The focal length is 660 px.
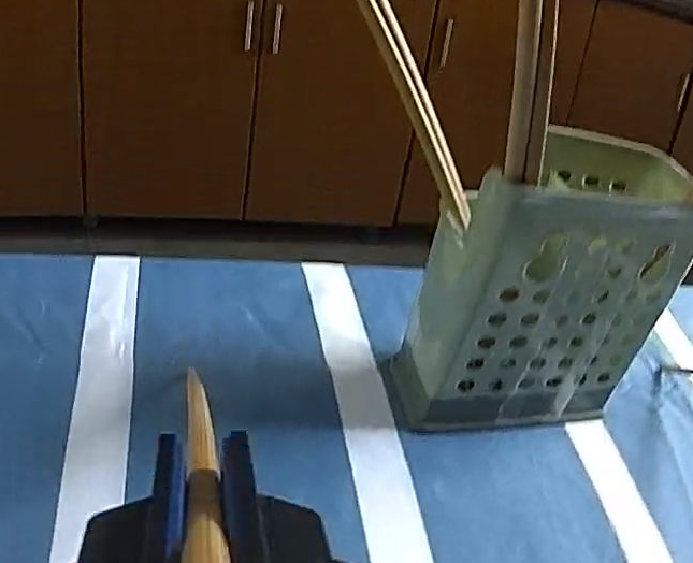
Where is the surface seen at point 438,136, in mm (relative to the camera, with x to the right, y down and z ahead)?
(44, -67, 302)

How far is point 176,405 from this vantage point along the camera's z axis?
0.317m

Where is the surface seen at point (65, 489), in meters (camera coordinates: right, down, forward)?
(-0.120, 0.092, 0.259)

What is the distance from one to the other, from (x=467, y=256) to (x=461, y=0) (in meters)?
1.272

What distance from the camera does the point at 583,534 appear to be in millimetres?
299

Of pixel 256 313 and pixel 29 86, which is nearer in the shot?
pixel 256 313

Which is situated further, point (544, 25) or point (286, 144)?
point (286, 144)

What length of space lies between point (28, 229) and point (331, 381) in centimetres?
139.0

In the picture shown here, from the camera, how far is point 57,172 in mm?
1402

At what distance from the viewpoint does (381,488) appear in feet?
0.990

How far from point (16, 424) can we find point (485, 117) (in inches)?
57.45

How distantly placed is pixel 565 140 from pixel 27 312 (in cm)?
30.8

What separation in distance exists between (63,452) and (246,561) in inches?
8.90

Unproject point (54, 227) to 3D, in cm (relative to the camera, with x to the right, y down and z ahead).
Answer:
(-72.0, -13.9, 152.3)

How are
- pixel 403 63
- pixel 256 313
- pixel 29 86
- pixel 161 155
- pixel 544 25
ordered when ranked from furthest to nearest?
pixel 161 155, pixel 29 86, pixel 256 313, pixel 403 63, pixel 544 25

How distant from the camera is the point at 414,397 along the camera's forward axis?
0.341m

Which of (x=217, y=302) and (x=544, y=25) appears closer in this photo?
(x=544, y=25)

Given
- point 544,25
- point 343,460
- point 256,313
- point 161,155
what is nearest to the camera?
point 544,25

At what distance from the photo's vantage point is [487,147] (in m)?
1.619

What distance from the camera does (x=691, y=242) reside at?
0.298 meters

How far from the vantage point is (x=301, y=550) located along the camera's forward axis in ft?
0.295

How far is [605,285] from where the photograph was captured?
0.301 meters

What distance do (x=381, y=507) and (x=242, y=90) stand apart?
1.246m
